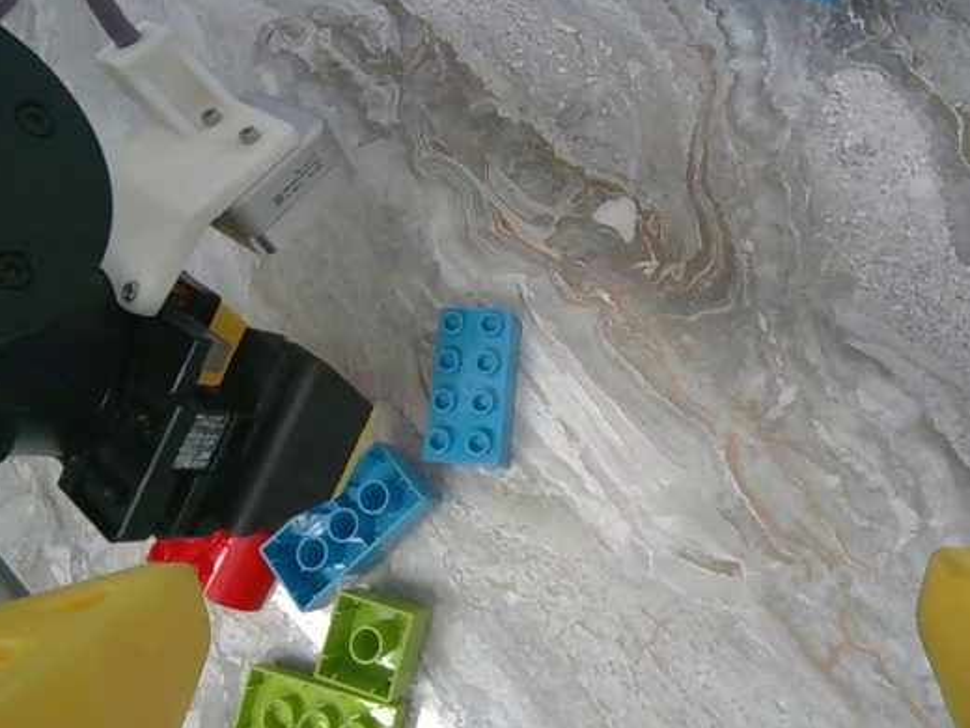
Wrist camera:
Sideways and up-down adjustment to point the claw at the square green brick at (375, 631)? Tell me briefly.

Roughly 2.7 in left and 5.9 in down.

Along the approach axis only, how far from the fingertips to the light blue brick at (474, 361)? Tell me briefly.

7.4 in in the pointing direction.

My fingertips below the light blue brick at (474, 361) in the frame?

Yes.

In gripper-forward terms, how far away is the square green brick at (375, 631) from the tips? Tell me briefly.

About 4.9 in along the axis.

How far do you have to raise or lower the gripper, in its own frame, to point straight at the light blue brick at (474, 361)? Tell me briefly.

Move the gripper 2.7 in down.

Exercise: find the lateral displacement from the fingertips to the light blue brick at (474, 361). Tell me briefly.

About 1.3 in left.

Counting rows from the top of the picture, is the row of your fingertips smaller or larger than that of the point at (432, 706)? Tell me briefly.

The row number is smaller for the fingertips.

